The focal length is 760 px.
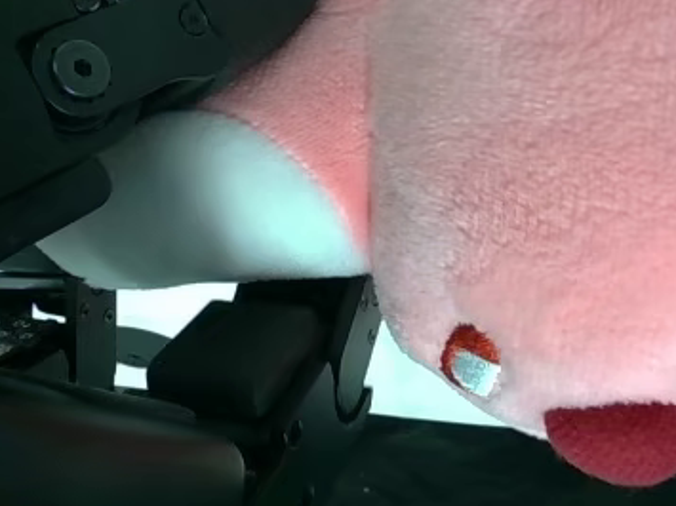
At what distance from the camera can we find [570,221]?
91mm

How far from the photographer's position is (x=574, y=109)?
0.087m

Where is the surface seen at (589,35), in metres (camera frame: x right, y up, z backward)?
(0.027, 0.024, -0.085)

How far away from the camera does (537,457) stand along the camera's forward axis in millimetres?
829

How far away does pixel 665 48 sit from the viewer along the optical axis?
0.083 meters

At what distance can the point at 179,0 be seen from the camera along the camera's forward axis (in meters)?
0.094

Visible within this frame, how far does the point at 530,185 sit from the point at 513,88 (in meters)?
0.012

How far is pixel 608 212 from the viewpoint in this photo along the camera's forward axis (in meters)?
0.089

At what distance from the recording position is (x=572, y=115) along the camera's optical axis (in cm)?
8.7

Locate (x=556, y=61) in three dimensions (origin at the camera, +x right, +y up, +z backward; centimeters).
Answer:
(2.4, 2.2, -8.7)

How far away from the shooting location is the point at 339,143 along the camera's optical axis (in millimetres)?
108

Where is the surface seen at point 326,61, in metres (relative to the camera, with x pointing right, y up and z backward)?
(-0.002, 0.028, -0.109)

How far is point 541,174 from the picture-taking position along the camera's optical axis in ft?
0.297
